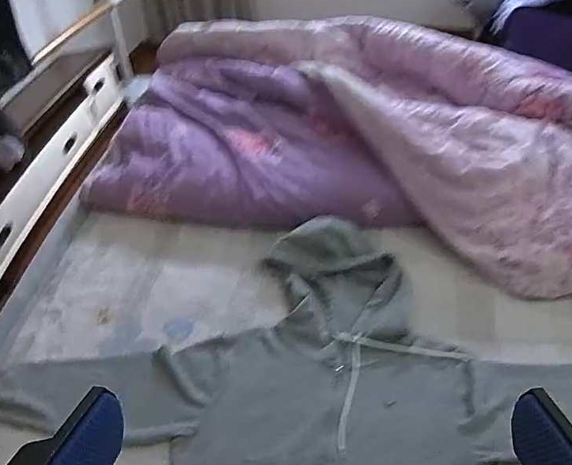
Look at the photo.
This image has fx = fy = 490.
Prompt: How distant is the purple duvet located at <394, 138> from the spot at pixel <247, 207>?
Response: That's roughly 34.1 centimeters.

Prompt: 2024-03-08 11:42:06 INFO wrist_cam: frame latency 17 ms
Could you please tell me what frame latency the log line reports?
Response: The log line reports a frame latency of 17 ms.

Prompt: Please tell me the depth of the bed located at <125, 280> as seen from the camera.
Response: I'd say 97.0 centimeters.

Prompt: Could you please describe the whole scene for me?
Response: A grey hooded top is spread out with its sleeves stretched to both sides on a pale, patterned sheet. Behind it lies a rumpled purple and pink bedcover, and a white panel with oval holes runs along the left. Two dark blue gripper tips show at the lower corners.

Prompt: How far off is the bed located at <125, 280> from the spot at pixel <488, 84>?
Response: The distance is about 98.9 centimeters.

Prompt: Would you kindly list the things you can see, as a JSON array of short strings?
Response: ["grey hooded top", "purple and pink bedcover", "pale patterned sheet", "white panel with oval holes", "dark blue gripper tips"]

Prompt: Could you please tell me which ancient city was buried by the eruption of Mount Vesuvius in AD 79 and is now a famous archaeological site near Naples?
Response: That city was Pompeii.

